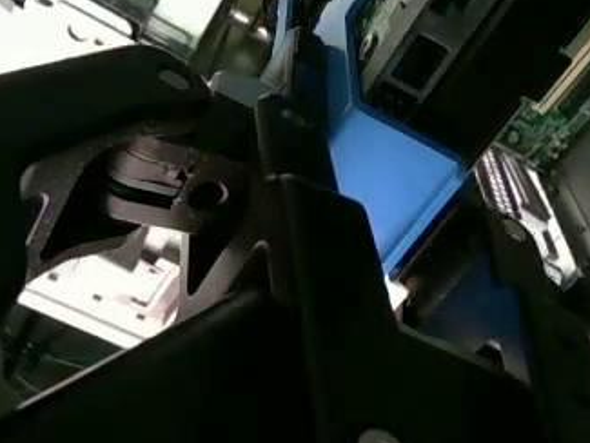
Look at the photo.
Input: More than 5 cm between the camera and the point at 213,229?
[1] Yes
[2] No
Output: [1]
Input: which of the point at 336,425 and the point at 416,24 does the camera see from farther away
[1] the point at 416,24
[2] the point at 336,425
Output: [1]
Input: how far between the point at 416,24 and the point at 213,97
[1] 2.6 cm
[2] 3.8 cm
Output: [2]
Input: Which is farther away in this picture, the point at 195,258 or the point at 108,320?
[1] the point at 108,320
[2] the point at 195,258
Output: [1]
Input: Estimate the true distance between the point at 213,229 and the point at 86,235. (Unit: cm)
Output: 1.9 cm
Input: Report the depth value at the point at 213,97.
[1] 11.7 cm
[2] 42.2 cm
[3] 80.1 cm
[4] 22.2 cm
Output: [1]
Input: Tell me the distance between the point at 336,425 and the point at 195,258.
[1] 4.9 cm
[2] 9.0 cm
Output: [1]
